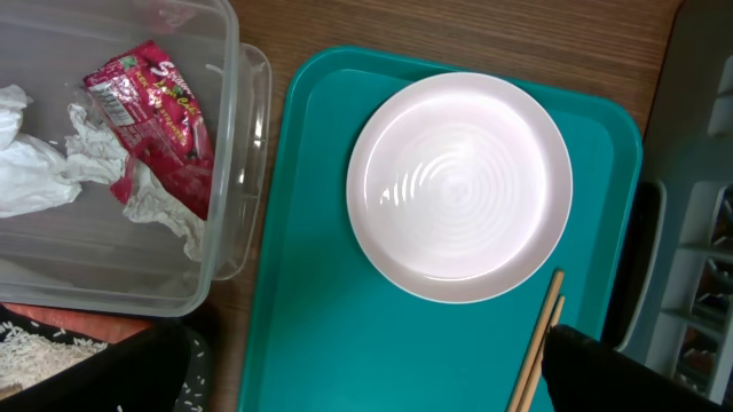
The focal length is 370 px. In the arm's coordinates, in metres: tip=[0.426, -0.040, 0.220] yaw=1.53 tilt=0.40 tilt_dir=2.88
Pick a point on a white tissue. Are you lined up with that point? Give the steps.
White tissue: at (37, 189)
Going straight down, the gripper lands at: (342, 228)
Error right in the picture ≈ -0.230 m
Error up in the picture ≈ 0.031 m
Picture right, in the arm's axes = (cos(yaw), sin(yaw)) = (cos(1.53), sin(1.53)) = (0.041, 0.999)
Picture up, in the arm's axes = (-sin(yaw), cos(yaw)) = (-0.999, 0.041)
Move = error right × picture right + error up × picture up = -0.230 × (0.041, 0.999) + 0.031 × (-0.999, 0.041) = (-0.040, -0.228) m
Target = tip + move = (0.426, -0.040) + (-0.040, -0.228) = (0.386, -0.268) m
Length of the move = √((-0.040)² + (-0.228)²) = 0.231 m
Lined up (within 0.02 m)? 0.231 ≥ 0.02, so no
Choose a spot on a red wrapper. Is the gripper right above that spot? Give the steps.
Red wrapper: at (139, 89)
Going straight down, the gripper lands at: (342, 228)
Error right in the picture ≈ -0.150 m
Error up in the picture ≈ 0.105 m
Picture right, in the arm's axes = (cos(yaw), sin(yaw)) = (cos(1.53), sin(1.53)) = (0.041, 0.999)
Picture up, in the arm's axes = (-sin(yaw), cos(yaw)) = (-0.999, 0.041)
Move = error right × picture right + error up × picture up = -0.150 × (0.041, 0.999) + 0.105 × (-0.999, 0.041) = (-0.111, -0.146) m
Target = tip + move = (0.426, -0.040) + (-0.111, -0.146) = (0.315, -0.186) m
Length of the move = √((-0.111)² + (-0.146)²) = 0.183 m
Lined up (within 0.02 m)? 0.183 ≥ 0.02, so no
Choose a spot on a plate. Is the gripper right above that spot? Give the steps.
Plate: at (459, 179)
Going straight down, the gripper lands at: (342, 228)
Error right in the picture ≈ 0.098 m
Error up in the picture ≈ 0.043 m
Picture right, in the arm's axes = (cos(yaw), sin(yaw)) = (cos(1.53), sin(1.53)) = (0.041, 0.999)
Picture up, in the arm's axes = (-sin(yaw), cos(yaw)) = (-0.999, 0.041)
Move = error right × picture right + error up × picture up = 0.098 × (0.041, 0.999) + 0.043 × (-0.999, 0.041) = (-0.039, 0.100) m
Target = tip + move = (0.426, -0.040) + (-0.039, 0.100) = (0.387, 0.060) m
Length of the move = √((-0.039)² + 0.100²) = 0.107 m
Lined up (within 0.02 m)? 0.107 ≥ 0.02, so no
